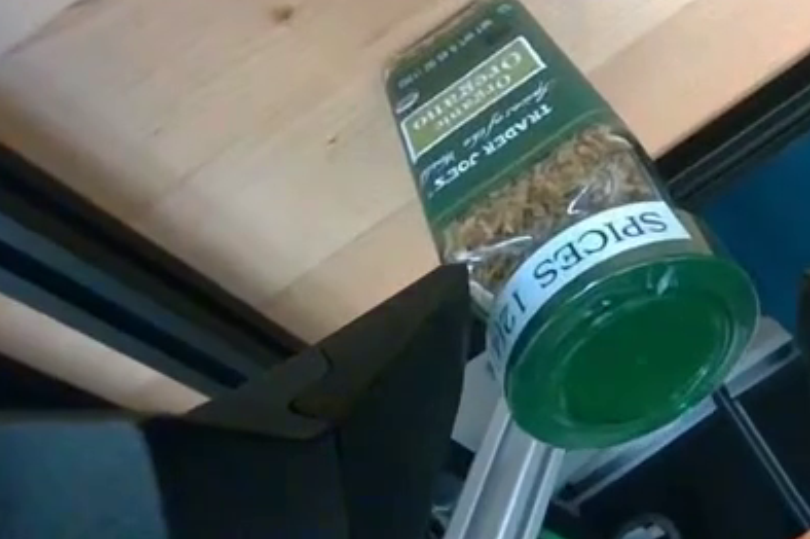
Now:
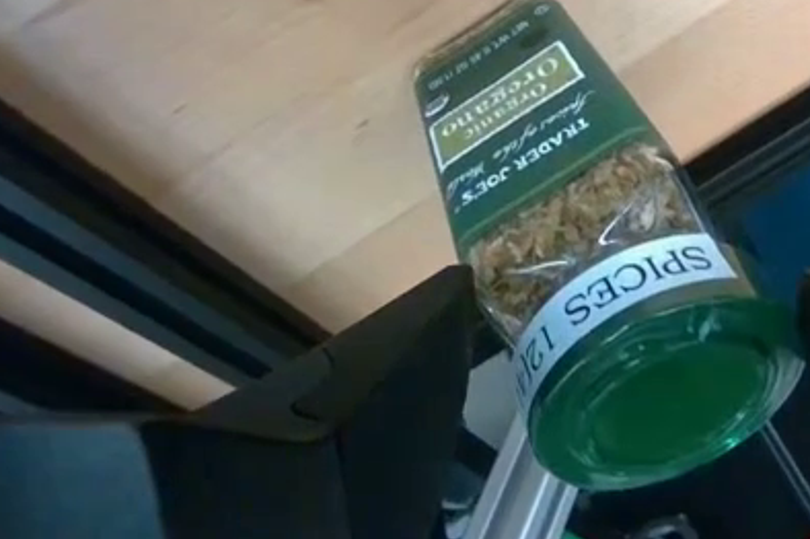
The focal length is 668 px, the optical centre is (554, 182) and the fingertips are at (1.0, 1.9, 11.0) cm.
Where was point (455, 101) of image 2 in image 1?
[425, 97]
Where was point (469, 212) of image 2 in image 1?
[442, 197]
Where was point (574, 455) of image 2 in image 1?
[549, 415]
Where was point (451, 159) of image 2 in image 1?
[423, 149]
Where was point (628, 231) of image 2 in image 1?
[590, 203]
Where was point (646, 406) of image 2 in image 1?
[613, 363]
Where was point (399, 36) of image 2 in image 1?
[367, 53]
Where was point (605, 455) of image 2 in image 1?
[577, 414]
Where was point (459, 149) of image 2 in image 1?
[430, 140]
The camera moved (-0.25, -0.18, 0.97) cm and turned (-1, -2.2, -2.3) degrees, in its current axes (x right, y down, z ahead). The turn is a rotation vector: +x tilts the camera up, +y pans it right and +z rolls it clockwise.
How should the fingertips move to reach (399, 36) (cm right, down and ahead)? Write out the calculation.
In image 1: (367, 53)
Lens distortion: small
Corrected for the turn = (367, 53) rotated by (1, 2.2, 2.3) degrees = (399, 35)
Parallax in y = 35 − 36 = -1 px, too small to triangulate
Estimated depth ≈ 16.9 cm
Right of the camera = (x − centre x) × depth ÷ focal length = (399 − 554) × 16.9 ÷ 668 = -3.9 cm
Down from the camera = (y − centre y) × depth ÷ focal length = (36 − 182) × 16.9 ÷ 668 = -3.7 cm
Offset = (right, down, depth) − fingertips = (-3.9, -3.7, 16.9) − (1.0, 1.9, 11.0) = (-4.9, -5.6, 5.9) cm
Between the fingers? no
